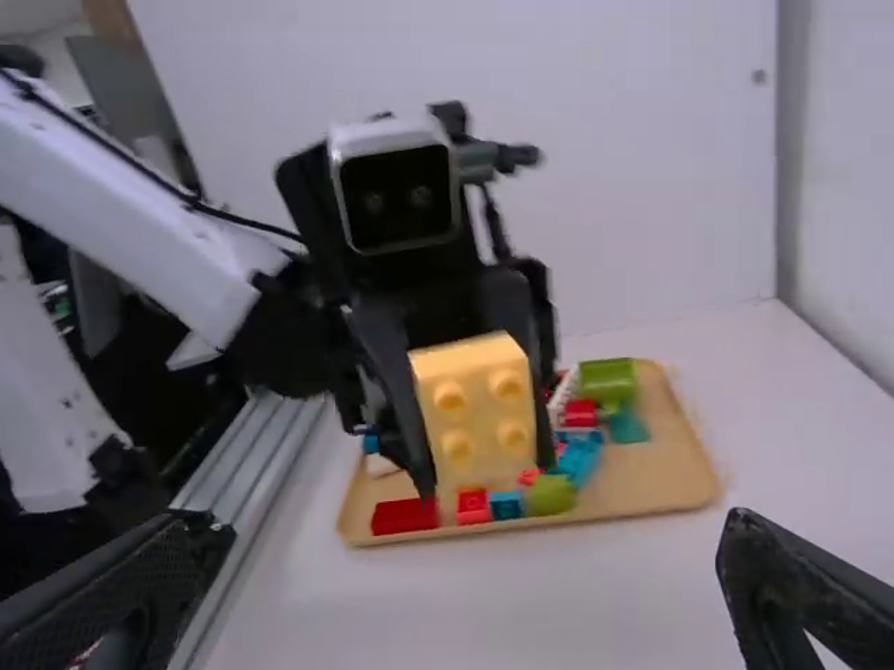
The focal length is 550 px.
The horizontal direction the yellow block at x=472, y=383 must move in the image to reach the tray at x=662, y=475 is right.
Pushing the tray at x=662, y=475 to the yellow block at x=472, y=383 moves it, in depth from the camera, closer
